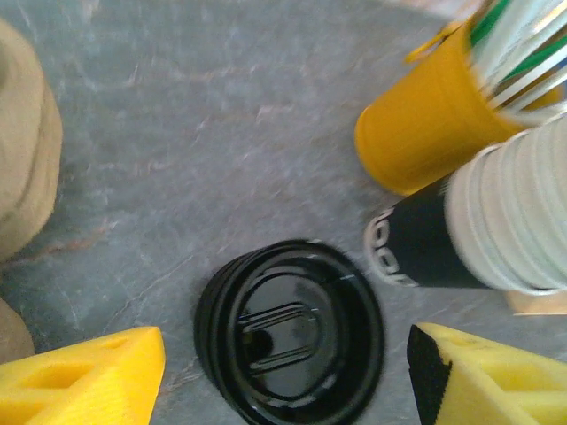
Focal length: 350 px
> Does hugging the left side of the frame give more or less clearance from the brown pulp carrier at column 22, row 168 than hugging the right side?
less
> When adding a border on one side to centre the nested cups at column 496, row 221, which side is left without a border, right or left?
left
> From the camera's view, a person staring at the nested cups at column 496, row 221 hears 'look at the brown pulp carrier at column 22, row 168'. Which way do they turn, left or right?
left
